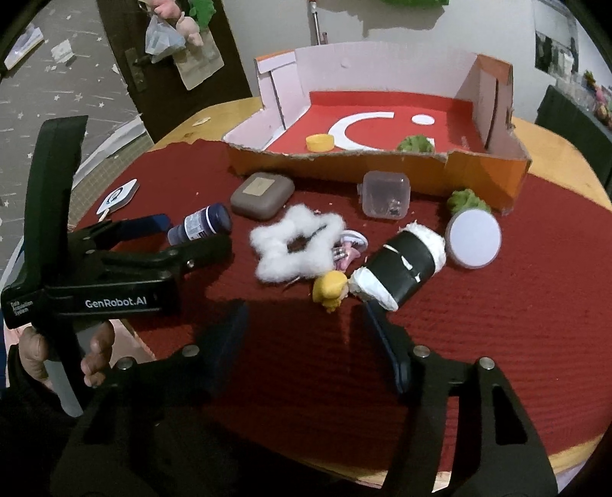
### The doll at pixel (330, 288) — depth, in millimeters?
Approximately 126 millimeters.

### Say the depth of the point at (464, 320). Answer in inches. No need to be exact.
Roughly 4 inches from the viewpoint.

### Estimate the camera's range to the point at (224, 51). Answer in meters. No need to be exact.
Roughly 1.05 meters from the viewpoint.

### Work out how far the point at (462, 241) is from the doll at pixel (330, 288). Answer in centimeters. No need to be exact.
I get 9 centimeters.

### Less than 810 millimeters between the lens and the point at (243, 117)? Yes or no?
yes

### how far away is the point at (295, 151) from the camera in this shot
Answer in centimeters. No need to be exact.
The depth is 25 centimeters.

